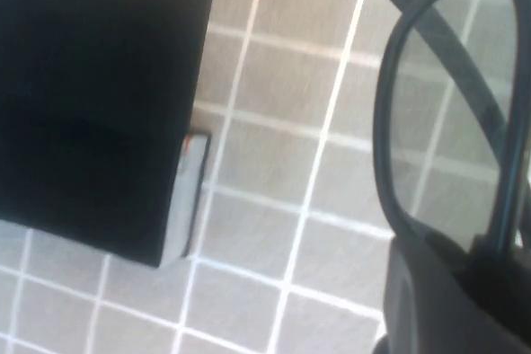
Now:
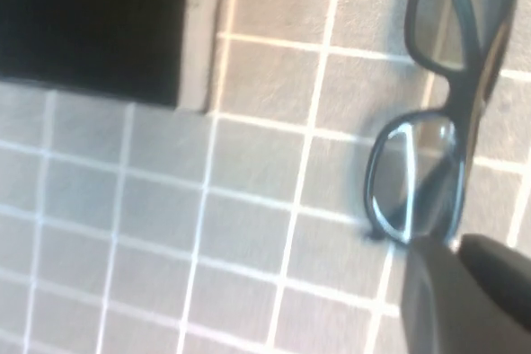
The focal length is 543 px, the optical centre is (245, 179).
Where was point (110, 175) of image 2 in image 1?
[85, 304]
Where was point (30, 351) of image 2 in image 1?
out of view
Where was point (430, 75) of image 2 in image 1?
hidden
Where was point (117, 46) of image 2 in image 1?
[103, 202]
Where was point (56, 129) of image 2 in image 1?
[34, 254]
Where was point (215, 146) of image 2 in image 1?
[192, 289]
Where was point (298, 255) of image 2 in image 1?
out of view
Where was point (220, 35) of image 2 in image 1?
[205, 185]
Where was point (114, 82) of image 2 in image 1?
[98, 235]
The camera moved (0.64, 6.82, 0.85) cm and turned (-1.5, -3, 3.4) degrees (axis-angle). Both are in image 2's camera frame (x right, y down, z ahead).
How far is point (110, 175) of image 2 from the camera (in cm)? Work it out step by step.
Same point in image 1: (85, 304)
Lens distortion: small
Without the rotation = (85, 304) rotated by (1.5, 3, -3.4) degrees = (123, 296)
Disparity in y = 296 − 175 = 121 px
Pixels from centre = 296 − 179 = 117 px
Depth = (focal length × move down − pixels from centre × move ahead) ÷ disparity = (543 × 6.82 − 117 × 0.85) ÷ 121 = (3703.26 − 99.45) ÷ 121 = 3603.81 ÷ 121 = 29.8 cm
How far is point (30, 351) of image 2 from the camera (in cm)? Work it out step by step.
Same point in image 1: out of view, so can't triangulate
Depth ≈ 33.4 cm
